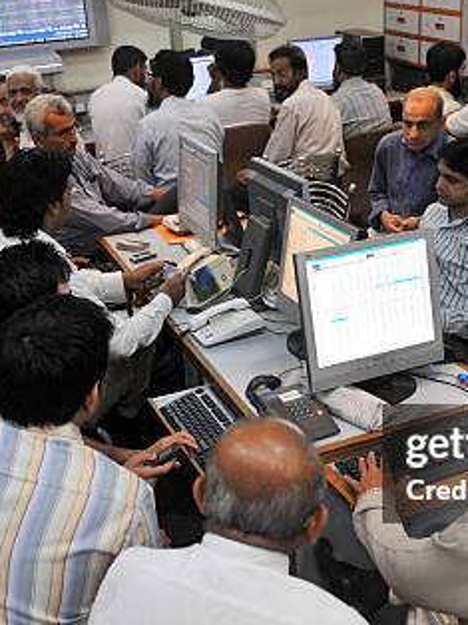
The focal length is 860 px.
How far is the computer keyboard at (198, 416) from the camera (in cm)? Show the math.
Edge pixels: (157, 397), (213, 446)
Real size ≈ 20.1 cm
Size in the image = √((213 - 157)² + (446 - 397)²) = 74 px
Distance = focal length × real size / size in the image = 860 × 20.1 / 74 = 233.6 cm
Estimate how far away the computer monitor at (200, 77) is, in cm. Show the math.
Edge pixels: (202, 54), (199, 99)
Real size ≈ 32.4 cm
Size in the image = √((202 - 199)² + (99 - 54)²) = 45 px
Distance = focal length × real size / size in the image = 860 × 32.4 / 45 = 619.2 cm
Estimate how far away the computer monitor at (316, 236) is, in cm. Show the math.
Edge pixels: (345, 221), (283, 312)
Real size ≈ 33.2 cm
Size in the image = √((345 - 283)² + (312 - 221)²) = 110 px
Distance = focal length × real size / size in the image = 860 × 33.2 / 110 = 259.6 cm
